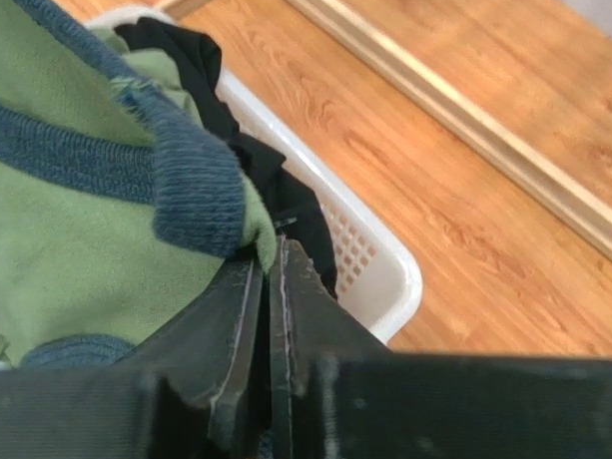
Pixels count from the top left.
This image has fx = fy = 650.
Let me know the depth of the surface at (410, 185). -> Approximately 61.6 centimeters
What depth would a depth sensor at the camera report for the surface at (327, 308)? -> Approximately 10.1 centimeters
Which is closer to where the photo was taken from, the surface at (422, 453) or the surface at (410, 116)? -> The surface at (422, 453)
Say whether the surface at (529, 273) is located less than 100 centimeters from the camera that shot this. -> Yes
